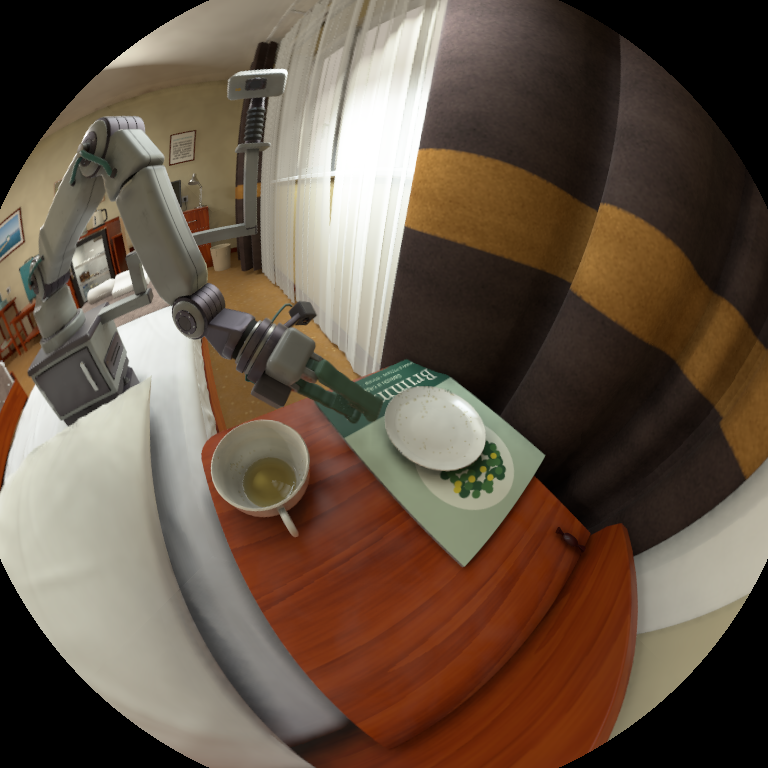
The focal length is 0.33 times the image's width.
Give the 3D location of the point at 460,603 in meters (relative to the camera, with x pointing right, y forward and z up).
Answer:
(0.084, 0.197, -0.242)

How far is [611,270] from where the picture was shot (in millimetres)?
201

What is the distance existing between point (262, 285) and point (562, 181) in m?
2.266

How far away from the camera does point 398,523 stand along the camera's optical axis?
10.53 inches

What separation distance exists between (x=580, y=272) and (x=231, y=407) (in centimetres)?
122.7

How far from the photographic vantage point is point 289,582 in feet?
0.644

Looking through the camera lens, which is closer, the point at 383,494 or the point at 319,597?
the point at 319,597

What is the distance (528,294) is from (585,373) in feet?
0.522

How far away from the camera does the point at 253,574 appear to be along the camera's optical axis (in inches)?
7.58

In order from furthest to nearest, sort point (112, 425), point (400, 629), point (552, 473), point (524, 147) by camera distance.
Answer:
1. point (552, 473)
2. point (112, 425)
3. point (524, 147)
4. point (400, 629)

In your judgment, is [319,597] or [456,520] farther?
[456,520]

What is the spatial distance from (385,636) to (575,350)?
417mm

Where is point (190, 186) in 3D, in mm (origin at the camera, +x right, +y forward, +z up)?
(-2388, 1792, 2437)

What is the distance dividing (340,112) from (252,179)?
1.552 metres

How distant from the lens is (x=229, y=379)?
1.107 metres

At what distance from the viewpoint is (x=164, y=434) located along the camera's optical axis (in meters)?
0.353

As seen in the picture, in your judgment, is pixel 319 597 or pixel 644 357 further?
pixel 644 357

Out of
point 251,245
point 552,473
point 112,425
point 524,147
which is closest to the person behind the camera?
point 524,147

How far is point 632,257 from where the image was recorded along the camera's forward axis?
0.559 feet

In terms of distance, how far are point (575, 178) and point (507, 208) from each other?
142mm

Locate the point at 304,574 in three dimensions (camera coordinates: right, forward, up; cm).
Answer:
(-8.4, 20.7, -20.1)

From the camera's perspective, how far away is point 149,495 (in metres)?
0.214

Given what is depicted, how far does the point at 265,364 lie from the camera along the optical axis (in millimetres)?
220
